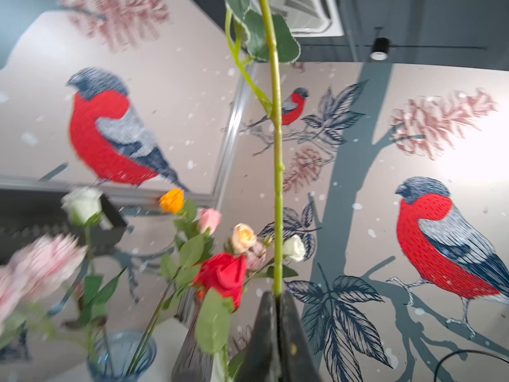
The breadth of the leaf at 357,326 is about 3.1in.
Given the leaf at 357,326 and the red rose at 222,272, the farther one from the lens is the leaf.
